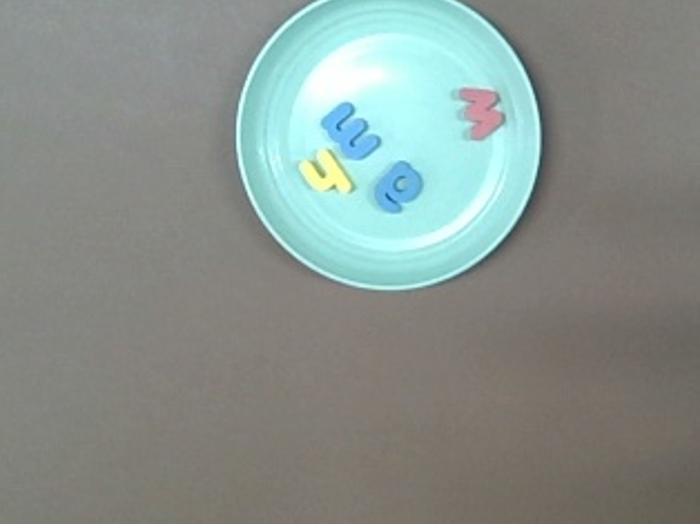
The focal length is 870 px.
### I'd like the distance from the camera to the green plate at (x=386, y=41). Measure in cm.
The depth is 56.9cm.

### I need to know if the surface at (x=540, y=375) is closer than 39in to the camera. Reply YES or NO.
YES.

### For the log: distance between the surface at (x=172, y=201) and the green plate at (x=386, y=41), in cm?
Estimated: 18.5cm.

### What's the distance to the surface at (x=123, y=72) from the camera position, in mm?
I'd estimate 604mm.

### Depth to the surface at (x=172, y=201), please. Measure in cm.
Close to 61.7cm.

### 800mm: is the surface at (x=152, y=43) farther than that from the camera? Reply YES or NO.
NO.

